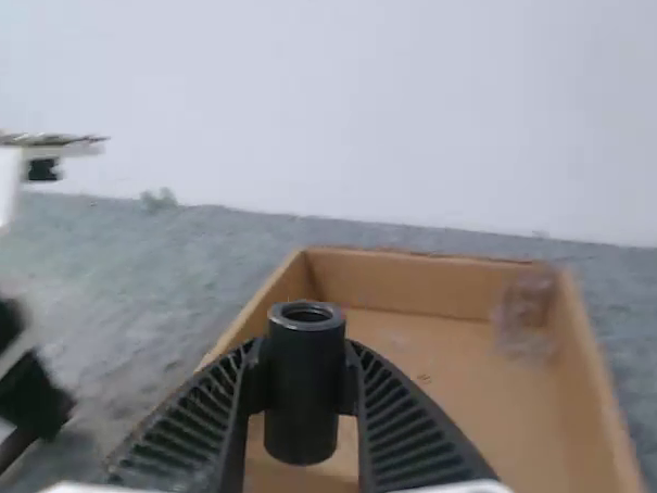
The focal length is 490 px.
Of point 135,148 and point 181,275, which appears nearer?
point 181,275

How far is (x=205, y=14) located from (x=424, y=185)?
226 millimetres

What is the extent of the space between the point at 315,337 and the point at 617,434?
12.9 cm

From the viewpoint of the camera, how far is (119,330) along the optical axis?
12.27 inches

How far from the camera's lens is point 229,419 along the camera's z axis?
92 millimetres

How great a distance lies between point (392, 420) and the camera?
9.1cm

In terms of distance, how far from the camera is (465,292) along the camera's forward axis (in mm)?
296

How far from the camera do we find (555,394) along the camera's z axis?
0.238m

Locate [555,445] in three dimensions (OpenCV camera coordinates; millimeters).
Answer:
(99, 87, 212)

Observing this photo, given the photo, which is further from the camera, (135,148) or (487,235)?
(135,148)

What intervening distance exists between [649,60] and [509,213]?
136 mm

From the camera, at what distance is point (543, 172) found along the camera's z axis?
0.369 m

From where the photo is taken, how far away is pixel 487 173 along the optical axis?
0.383 m

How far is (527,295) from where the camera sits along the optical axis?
0.929ft

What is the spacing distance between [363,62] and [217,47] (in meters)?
0.126

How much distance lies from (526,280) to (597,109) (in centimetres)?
14.7

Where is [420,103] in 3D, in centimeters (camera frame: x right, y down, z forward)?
(7.1, -11.0, 37.8)

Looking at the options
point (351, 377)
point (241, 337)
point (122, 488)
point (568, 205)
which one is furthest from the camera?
point (568, 205)

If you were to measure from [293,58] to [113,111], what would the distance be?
0.649 ft

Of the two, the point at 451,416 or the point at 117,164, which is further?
the point at 117,164

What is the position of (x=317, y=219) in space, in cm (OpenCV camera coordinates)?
(-1.0, -2.4, 44.9)

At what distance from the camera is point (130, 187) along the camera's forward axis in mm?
512

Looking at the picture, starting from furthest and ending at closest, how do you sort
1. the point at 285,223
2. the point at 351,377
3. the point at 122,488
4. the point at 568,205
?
the point at 285,223 → the point at 568,205 → the point at 351,377 → the point at 122,488
